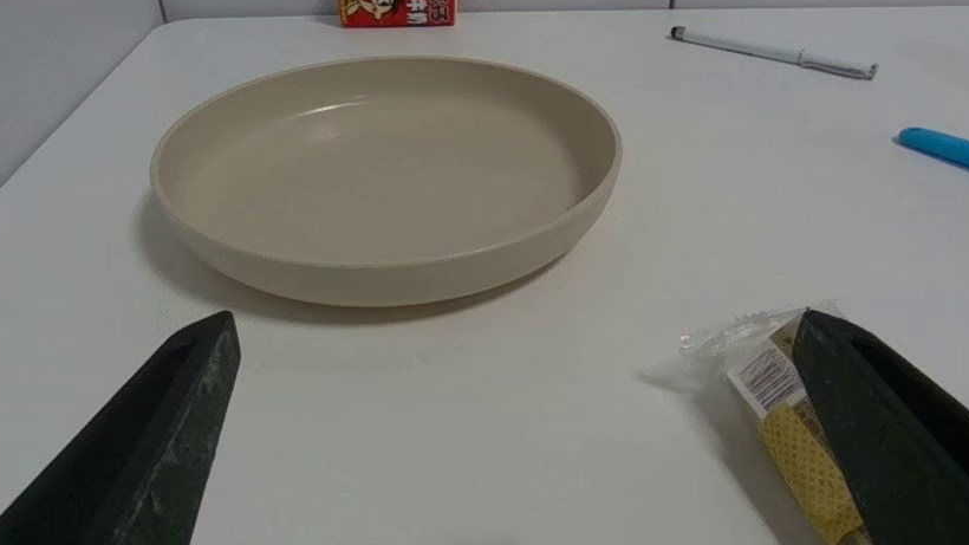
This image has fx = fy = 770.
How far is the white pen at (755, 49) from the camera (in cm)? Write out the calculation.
Actual span: about 13.7 cm
Edges: (670, 33), (874, 73)
Span in pixels = sqrt((874 - 670)^2 + (73 - 33)^2) = 208 px
Depth = focal length * actual span / span in pixels = 770 * 13.7 / 208 = 50.7 cm
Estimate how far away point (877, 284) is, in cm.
31.0
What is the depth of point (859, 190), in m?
0.368
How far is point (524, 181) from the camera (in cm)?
37.1
